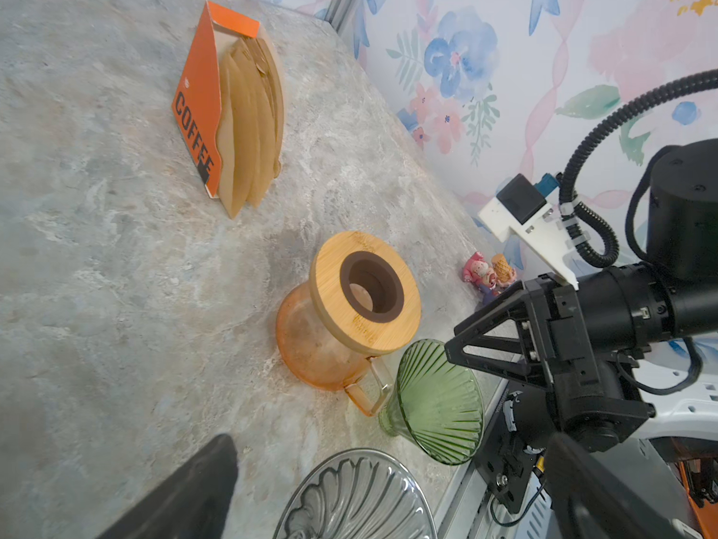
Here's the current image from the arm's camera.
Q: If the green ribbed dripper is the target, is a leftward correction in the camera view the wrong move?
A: yes
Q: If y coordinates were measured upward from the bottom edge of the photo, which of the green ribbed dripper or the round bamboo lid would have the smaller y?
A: the green ribbed dripper
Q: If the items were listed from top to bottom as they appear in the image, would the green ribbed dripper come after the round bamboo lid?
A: yes
